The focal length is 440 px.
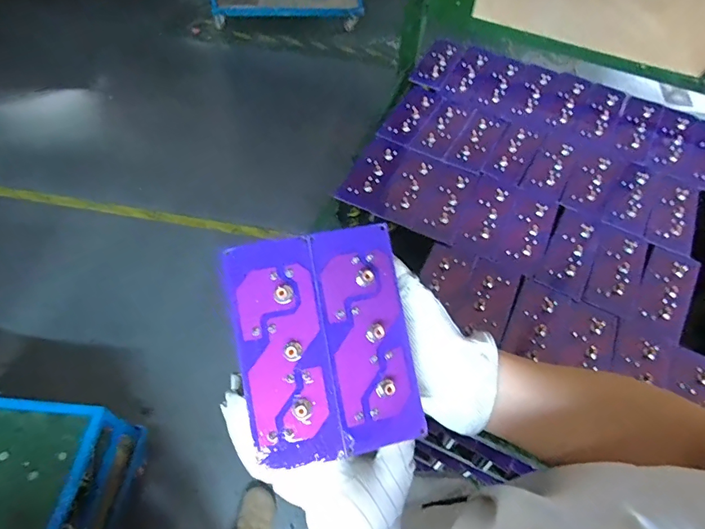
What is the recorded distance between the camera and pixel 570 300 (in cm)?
51.2

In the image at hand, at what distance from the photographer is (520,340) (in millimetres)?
471

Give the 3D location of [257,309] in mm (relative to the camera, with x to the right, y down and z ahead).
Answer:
(-58, 28, 271)

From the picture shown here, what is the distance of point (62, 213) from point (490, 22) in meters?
1.770

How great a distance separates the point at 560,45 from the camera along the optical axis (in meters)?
0.690

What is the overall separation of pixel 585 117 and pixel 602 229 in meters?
0.229

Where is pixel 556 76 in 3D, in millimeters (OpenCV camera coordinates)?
(333, -307, 717)

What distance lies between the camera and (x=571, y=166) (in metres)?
0.638

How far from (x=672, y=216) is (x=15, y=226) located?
220.1 cm

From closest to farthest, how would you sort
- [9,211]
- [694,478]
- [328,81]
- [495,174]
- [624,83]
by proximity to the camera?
[694,478] → [495,174] → [624,83] → [9,211] → [328,81]

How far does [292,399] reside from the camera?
0.879 feet

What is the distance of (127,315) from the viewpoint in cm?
152.1

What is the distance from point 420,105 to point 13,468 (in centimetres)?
110.6

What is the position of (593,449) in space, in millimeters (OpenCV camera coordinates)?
(177, 136, 323)

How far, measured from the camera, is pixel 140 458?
4.099 feet

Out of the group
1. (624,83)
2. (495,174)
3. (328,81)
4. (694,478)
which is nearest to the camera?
(694,478)

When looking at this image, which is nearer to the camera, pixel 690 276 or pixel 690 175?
pixel 690 276

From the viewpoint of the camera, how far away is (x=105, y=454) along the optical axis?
109.5 cm

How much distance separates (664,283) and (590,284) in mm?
95

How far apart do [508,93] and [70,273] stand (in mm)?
1611

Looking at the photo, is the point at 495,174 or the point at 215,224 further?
the point at 215,224

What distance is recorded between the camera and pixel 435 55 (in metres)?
0.763
